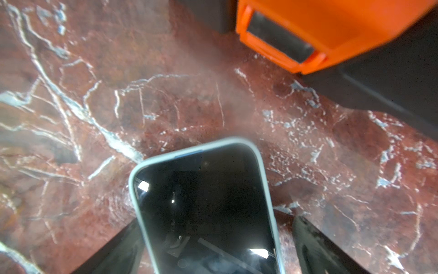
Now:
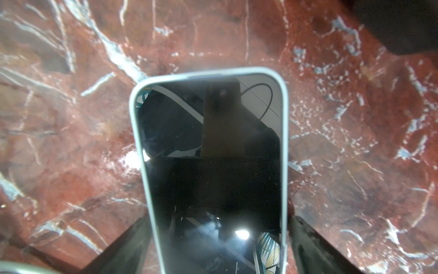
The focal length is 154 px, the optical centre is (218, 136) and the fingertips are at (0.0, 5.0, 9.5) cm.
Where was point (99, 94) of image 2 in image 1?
[103, 175]
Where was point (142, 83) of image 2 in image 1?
[139, 165]
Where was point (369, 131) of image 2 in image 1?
[345, 167]
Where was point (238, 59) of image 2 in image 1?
[217, 128]
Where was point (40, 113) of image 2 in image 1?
[55, 199]
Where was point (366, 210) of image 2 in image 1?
[362, 240]
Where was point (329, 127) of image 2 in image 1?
[308, 170]
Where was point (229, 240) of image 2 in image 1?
out of view
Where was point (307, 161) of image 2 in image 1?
[295, 203]
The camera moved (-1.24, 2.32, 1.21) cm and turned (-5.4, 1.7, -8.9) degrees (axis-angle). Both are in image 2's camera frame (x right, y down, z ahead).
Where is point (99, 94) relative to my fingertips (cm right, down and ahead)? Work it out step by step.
In image 1: (103, 175)
Lens distortion: small, but non-square pixels can throw off triangulation
Depth by eye ≈ 8.2 cm
Right of the camera = (x - centre x) · depth / focal length = (99 - 218) · 8.2 / 154 = -6.3 cm
Down from the camera = (y - centre y) · depth / focal length = (94 - 136) · 8.2 / 154 = -2.2 cm
Offset = (right, down, depth) - fingertips = (-6.3, -2.2, 8.2) - (0.0, 5.0, 9.5) = (-6.3, -7.2, -1.3) cm
Between the fingers? no
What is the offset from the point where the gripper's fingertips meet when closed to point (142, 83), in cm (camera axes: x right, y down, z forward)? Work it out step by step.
In image 1: (139, 165)
Lens distortion: small, but non-square pixels can throw off triangulation
Depth by eye ≈ 8.1 cm
Right of the camera ≈ -4.0 cm
Down from the camera ≈ -2.6 cm
Offset = (right, down, depth) - fingertips = (-4.0, -2.6, 8.1) - (0.0, 5.0, 9.5) = (-4.0, -7.6, -1.4) cm
Between the fingers? no
